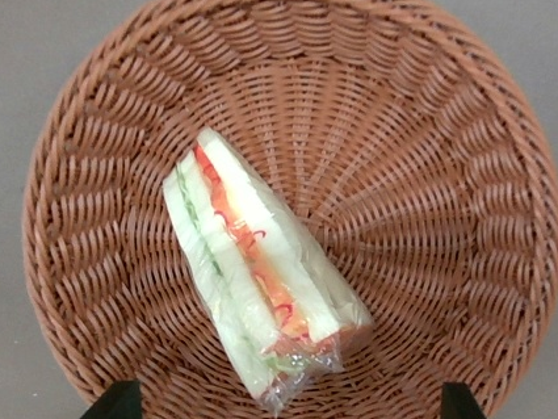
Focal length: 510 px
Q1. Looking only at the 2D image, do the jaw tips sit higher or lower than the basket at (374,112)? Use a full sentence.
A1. In the 2D image, the jaw tips appear lower than the basket at (374,112).

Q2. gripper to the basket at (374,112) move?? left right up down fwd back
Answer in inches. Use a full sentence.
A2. Travel 1.5 inches to the right, 3.8 inches up and 6.4 inches forward.

